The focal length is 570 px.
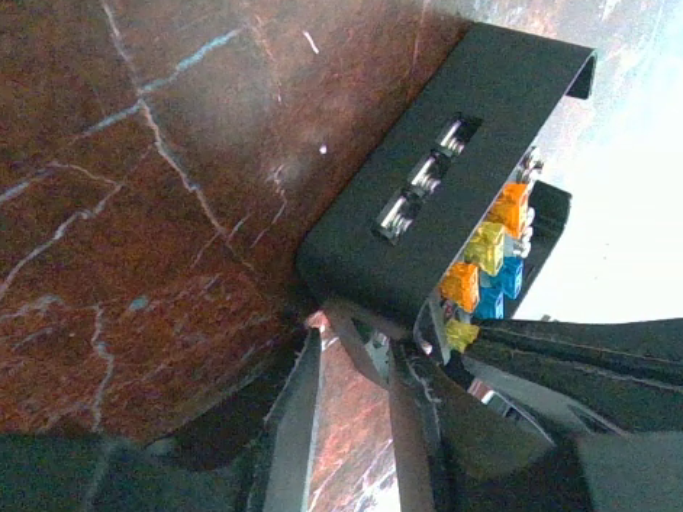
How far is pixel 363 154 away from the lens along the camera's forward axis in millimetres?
134

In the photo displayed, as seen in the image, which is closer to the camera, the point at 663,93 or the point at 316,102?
the point at 316,102

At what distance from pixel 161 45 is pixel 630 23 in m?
0.297

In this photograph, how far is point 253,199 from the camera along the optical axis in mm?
108

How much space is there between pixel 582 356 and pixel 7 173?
0.399 ft

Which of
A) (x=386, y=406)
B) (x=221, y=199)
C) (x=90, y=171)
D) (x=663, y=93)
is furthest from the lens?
(x=663, y=93)

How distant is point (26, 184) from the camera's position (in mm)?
71

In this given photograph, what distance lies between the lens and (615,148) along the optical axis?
1.373ft

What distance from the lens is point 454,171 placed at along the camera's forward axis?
0.411 ft

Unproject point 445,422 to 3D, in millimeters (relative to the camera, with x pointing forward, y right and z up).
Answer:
(84, 16, -25)

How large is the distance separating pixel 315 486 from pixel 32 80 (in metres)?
0.170

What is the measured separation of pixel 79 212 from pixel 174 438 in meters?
0.034

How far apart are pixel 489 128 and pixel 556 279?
1.166 ft

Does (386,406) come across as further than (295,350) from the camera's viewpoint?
Yes

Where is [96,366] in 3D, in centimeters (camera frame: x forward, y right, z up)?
(9.3, -4.0, -1.8)

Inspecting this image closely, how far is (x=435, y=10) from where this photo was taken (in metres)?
0.133

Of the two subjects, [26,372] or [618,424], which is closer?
[26,372]

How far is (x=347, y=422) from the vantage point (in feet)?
0.653

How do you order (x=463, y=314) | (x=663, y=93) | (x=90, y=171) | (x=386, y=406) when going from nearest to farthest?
(x=90, y=171)
(x=463, y=314)
(x=386, y=406)
(x=663, y=93)

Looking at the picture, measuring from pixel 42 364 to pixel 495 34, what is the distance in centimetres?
12.7

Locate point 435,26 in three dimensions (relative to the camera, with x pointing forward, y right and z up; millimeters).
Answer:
(136, 23, 55)

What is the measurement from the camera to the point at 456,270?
0.438ft

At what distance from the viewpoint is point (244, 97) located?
0.096 metres
